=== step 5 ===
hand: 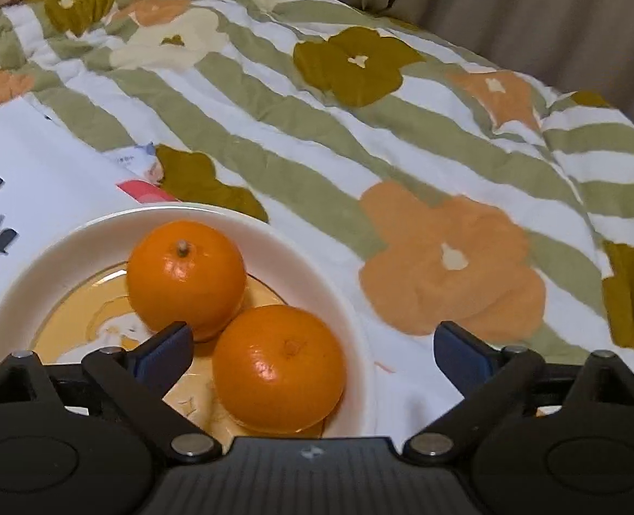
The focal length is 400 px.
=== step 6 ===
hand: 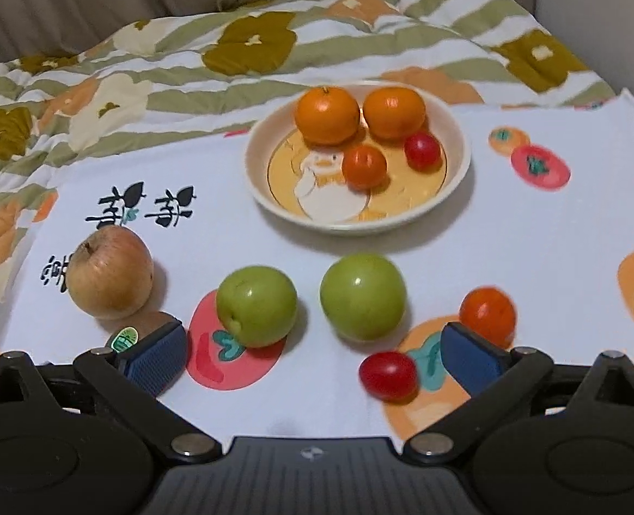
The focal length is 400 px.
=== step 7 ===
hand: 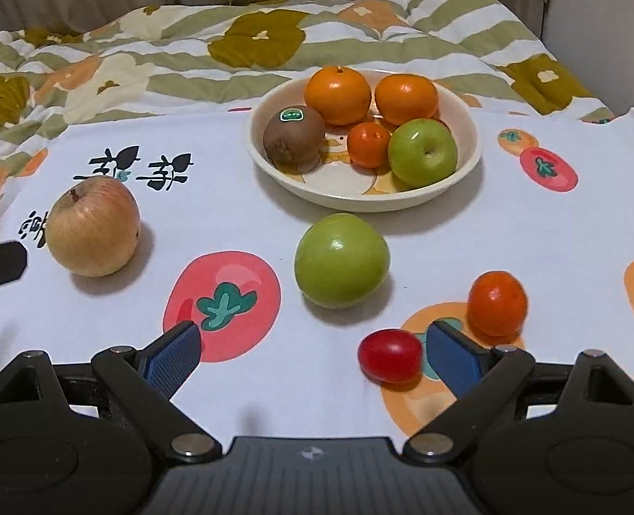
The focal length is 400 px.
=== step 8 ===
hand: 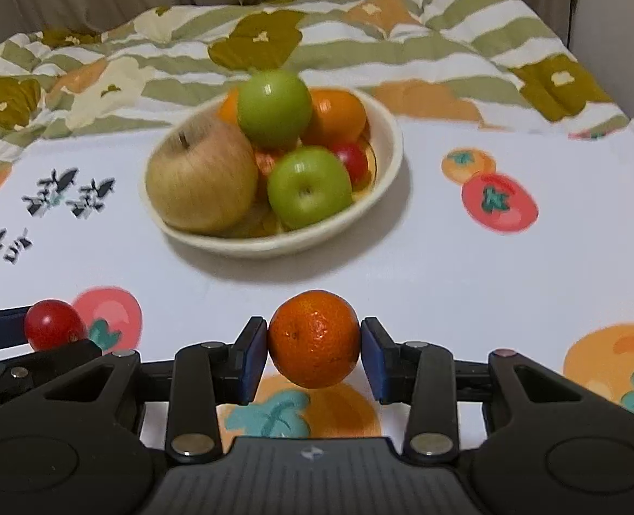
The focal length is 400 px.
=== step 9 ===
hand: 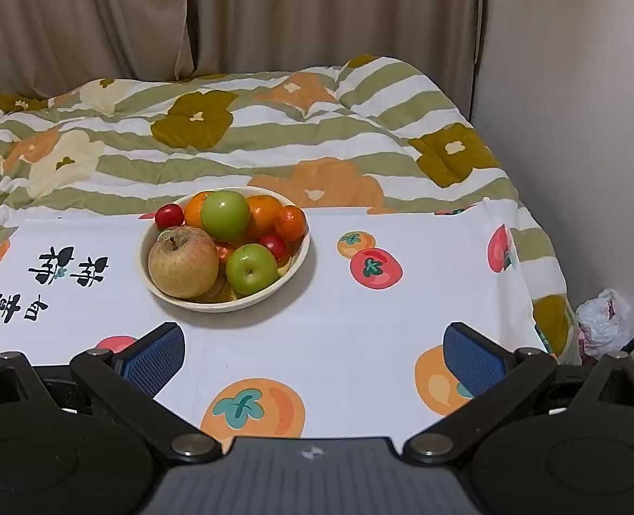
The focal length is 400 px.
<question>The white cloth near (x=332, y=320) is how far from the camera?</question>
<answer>~41.0 cm</answer>
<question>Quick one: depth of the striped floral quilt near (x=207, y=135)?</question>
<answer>~99.0 cm</answer>
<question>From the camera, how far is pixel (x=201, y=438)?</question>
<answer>~6.1 cm</answer>
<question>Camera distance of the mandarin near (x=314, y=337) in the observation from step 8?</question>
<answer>~13.1 cm</answer>
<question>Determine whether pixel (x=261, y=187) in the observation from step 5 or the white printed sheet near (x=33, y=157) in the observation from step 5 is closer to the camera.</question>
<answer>the white printed sheet near (x=33, y=157) in the observation from step 5</answer>
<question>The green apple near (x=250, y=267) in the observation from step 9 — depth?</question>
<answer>~39.7 cm</answer>
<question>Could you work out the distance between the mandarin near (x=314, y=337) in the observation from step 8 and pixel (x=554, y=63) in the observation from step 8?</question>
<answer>~86.4 cm</answer>
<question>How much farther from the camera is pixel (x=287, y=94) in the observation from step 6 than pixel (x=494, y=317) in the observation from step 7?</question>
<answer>55.0 cm</answer>
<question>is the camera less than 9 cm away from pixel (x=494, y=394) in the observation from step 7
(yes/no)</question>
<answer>yes</answer>
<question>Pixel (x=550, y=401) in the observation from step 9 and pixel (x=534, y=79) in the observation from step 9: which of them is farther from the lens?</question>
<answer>pixel (x=534, y=79) in the observation from step 9</answer>
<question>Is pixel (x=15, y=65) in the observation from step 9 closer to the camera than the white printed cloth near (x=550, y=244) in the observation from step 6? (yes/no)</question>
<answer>no</answer>
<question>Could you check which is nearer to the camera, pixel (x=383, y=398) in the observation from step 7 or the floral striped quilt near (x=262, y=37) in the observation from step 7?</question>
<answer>pixel (x=383, y=398) in the observation from step 7</answer>
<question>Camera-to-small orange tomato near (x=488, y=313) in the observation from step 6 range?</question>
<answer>~22.9 cm</answer>
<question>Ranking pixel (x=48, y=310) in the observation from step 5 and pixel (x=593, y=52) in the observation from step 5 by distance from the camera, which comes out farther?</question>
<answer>pixel (x=593, y=52) in the observation from step 5</answer>
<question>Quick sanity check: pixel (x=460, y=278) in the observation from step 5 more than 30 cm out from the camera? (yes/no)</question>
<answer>yes</answer>
